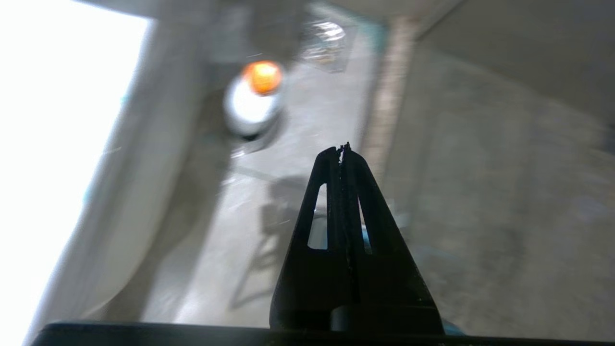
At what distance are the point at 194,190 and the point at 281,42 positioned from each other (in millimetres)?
321

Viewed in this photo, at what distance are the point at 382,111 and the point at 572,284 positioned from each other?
1.887ft

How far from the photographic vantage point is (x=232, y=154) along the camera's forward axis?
55.7cm

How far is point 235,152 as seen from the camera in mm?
558

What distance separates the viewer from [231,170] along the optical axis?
1.814ft

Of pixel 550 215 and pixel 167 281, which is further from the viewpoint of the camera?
pixel 550 215

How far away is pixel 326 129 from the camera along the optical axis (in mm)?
583

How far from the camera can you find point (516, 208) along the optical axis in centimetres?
65.9

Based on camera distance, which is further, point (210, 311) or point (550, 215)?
point (550, 215)

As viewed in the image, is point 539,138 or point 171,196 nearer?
point 171,196

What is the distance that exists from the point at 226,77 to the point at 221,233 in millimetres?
280

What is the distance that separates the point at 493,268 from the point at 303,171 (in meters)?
0.44

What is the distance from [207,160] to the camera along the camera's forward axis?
546 mm

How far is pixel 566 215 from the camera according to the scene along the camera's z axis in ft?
2.27

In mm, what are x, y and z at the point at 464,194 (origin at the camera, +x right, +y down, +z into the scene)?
(316, 47, 626)

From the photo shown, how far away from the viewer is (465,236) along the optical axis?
61.3 centimetres

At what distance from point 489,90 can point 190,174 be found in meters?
0.64

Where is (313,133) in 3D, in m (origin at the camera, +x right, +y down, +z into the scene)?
(0.008, -0.072, 0.579)

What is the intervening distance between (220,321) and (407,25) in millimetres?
624

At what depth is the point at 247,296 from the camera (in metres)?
0.54

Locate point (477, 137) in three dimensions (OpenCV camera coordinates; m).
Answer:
(0.352, -0.072, 0.642)
